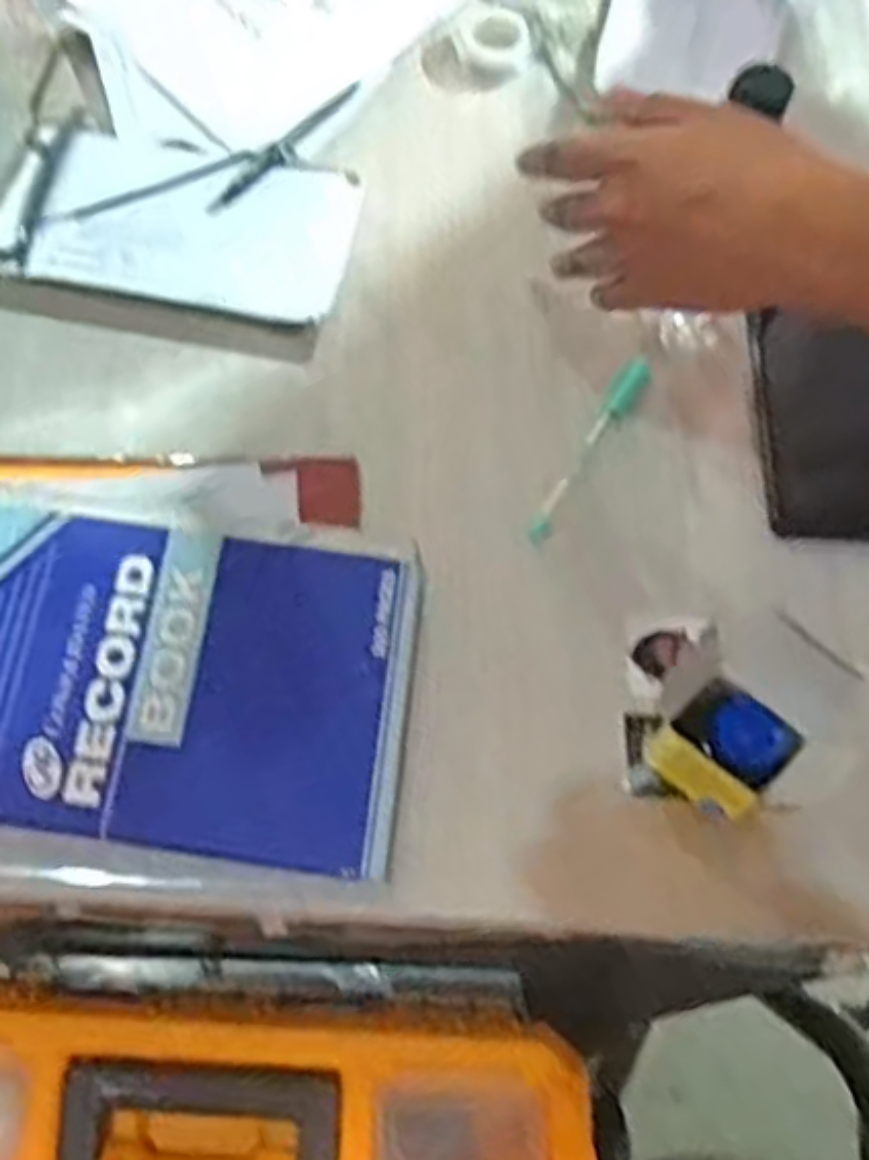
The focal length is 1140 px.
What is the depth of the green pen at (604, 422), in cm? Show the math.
Opposite edges: (646, 358), (535, 543)
True span parallel to the image plane ≈ 12.6 cm
Span in the image = √((646 − 535)² + (543 − 358)²) = 216 px
Distance from the camera = focal length × true span / span in the image = 1140 × 12.6 / 216 = 66.5 cm
